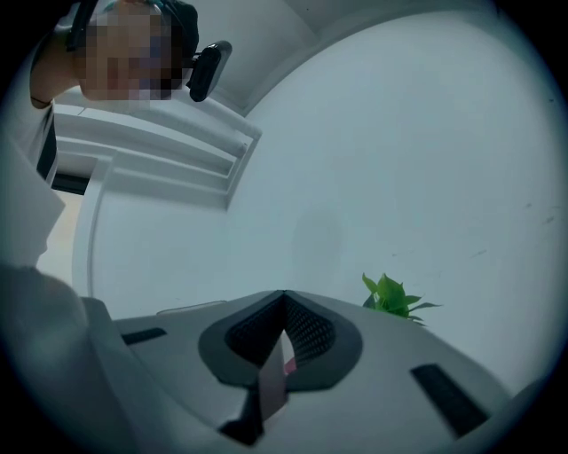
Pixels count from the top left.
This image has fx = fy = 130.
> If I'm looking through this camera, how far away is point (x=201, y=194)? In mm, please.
Around 756 millimetres.
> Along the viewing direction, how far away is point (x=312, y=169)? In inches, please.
Approximately 18.5 inches.
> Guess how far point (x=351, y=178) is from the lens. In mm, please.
375 millimetres from the camera.
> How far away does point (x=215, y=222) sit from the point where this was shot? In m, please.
Looks like 0.800 metres.
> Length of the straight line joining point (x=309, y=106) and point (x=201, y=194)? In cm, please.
approx 76.8 centimetres
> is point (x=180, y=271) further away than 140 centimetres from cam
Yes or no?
No.
